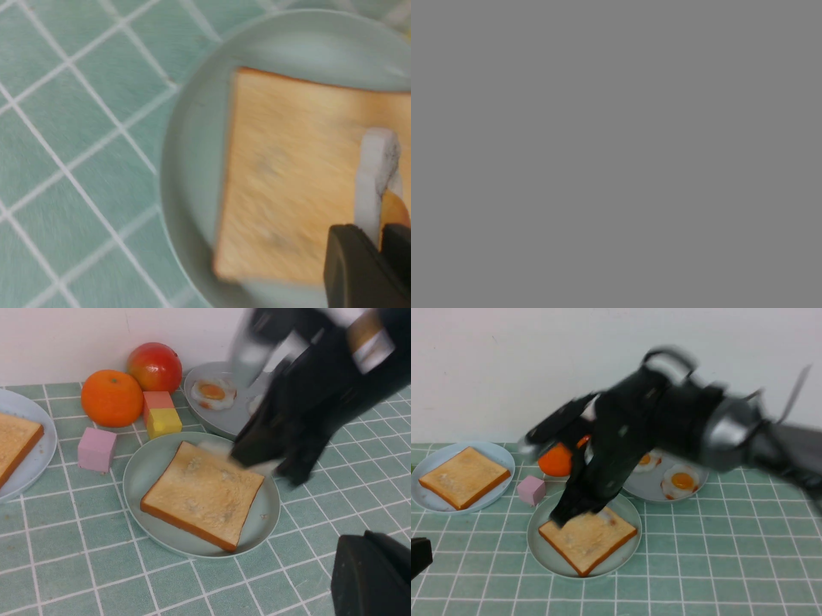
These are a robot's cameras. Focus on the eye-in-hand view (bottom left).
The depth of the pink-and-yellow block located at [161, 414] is 49.4 centimeters.
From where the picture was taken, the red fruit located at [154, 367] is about 51.8 centimeters away.
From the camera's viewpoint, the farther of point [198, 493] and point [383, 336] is point [198, 493].
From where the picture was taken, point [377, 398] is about 25.6 centimeters away.
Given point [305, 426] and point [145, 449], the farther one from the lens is point [145, 449].
